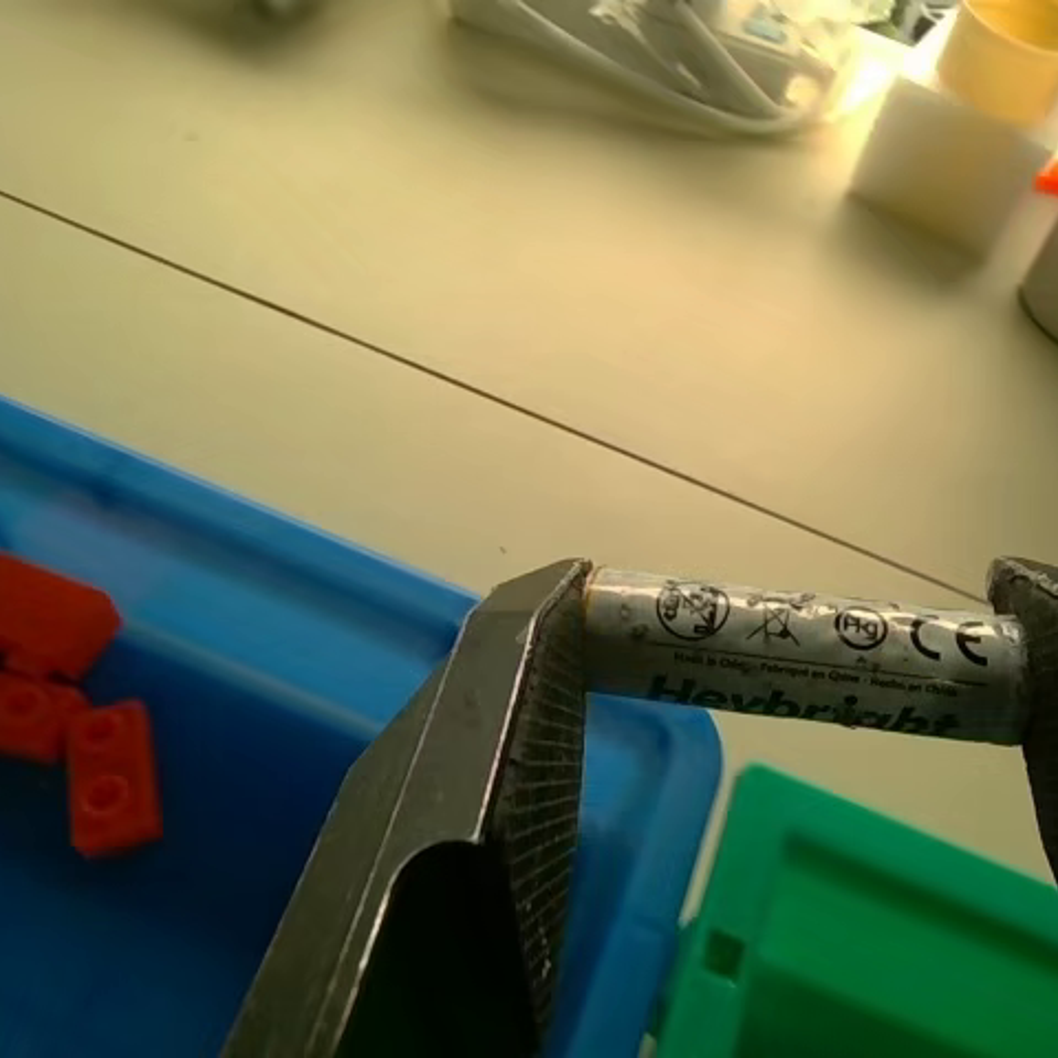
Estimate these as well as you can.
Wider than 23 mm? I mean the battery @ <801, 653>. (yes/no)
no

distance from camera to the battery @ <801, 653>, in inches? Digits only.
3.5

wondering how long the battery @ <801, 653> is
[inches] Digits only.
1.8

